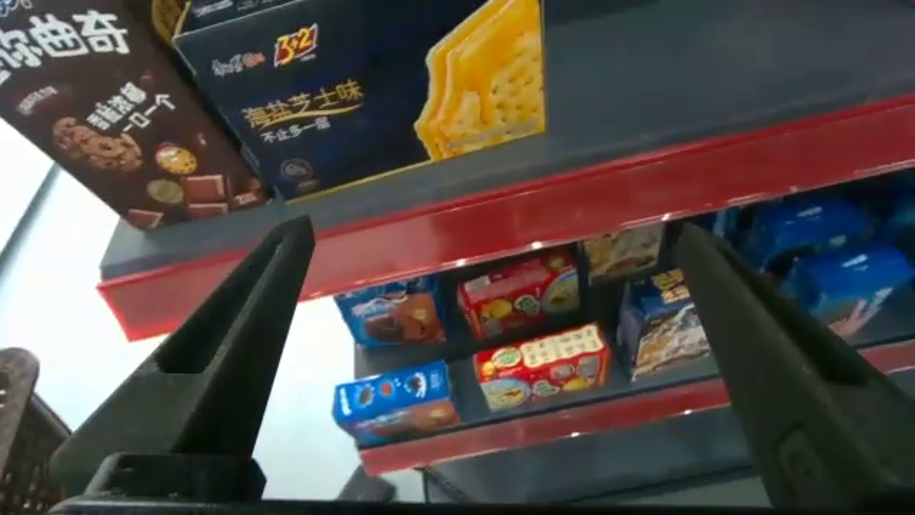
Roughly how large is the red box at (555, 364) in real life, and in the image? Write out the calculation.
True span ≈ 14.8 cm
Endpoints: (481, 383), (610, 351)
Span in pixels = √((610 − 481)² + (383 − 351)²) = 133 px
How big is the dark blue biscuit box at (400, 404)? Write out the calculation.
True span ≈ 13.5 cm
Endpoints: (334, 420), (450, 393)
Span in pixels = √((450 − 334)² + (420 − 393)²) = 119 px
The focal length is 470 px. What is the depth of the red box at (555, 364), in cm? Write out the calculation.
Depth = focal length × true span / span in pixels = 470 × 14.8 / 133 = 52.3 cm
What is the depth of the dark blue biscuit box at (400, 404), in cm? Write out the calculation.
Depth = focal length × true span / span in pixels = 470 × 13.5 / 119 = 53.3 cm
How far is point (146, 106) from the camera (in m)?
0.214
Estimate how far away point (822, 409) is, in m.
0.074
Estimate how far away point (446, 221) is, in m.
0.251
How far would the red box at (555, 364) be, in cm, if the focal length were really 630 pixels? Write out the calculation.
Depth = focal length × true span / span in pixels = 630 × 14.8 / 133 = 70.1 cm
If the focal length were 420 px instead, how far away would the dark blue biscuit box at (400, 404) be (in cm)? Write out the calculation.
Depth = focal length × true span / span in pixels = 420 × 13.5 / 119 = 47.6 cm
